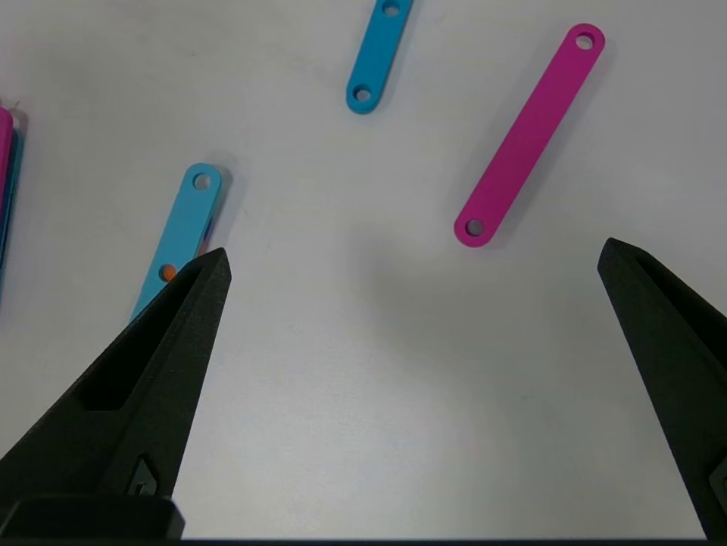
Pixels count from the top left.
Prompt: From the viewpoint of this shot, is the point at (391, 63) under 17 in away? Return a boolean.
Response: True

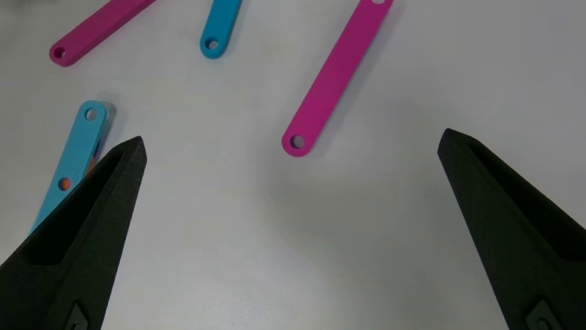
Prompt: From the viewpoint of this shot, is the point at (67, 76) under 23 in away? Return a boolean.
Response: True

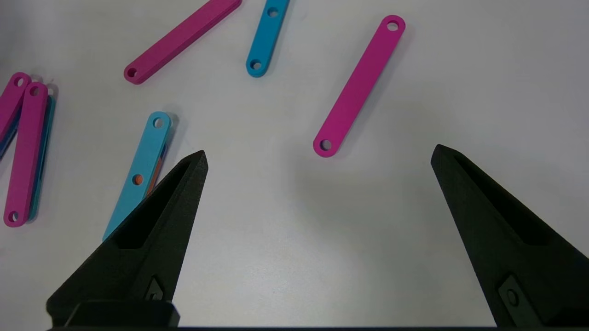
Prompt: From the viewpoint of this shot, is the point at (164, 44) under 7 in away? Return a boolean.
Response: False

